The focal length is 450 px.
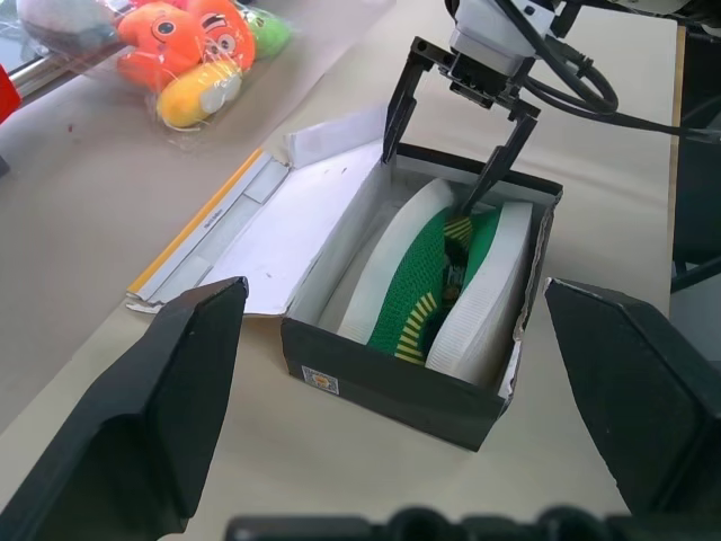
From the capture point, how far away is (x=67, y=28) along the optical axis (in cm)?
37.5

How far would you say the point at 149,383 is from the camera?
6.3cm

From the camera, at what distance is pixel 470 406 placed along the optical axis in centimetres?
21.6

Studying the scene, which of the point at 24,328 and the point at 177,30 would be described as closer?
the point at 24,328

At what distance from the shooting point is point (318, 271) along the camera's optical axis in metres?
0.27

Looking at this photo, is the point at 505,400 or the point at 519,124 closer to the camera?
the point at 505,400

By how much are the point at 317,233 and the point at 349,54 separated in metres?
0.32

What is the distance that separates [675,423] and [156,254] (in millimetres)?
345

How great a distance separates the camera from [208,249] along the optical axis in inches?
13.35

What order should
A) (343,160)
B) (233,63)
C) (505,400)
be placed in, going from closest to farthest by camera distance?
(505,400) → (343,160) → (233,63)

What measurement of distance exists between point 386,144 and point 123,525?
11.20 inches

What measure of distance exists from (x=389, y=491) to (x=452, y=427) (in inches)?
1.94

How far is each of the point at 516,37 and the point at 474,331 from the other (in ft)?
0.50

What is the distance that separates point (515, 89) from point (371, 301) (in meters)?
0.14

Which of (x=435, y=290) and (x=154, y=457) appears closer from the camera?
(x=154, y=457)

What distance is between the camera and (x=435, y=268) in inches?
11.00

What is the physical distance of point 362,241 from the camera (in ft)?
1.08

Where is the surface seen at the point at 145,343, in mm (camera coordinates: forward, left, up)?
(70, 34, -11)

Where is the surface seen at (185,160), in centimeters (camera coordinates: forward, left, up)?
(40.4, 15.9, 10.4)

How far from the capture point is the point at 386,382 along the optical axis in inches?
9.25

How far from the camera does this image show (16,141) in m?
0.42

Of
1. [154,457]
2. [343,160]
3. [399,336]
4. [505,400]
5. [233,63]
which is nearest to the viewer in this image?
[154,457]

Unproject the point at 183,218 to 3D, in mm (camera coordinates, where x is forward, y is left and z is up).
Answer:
(363, 144, 46)
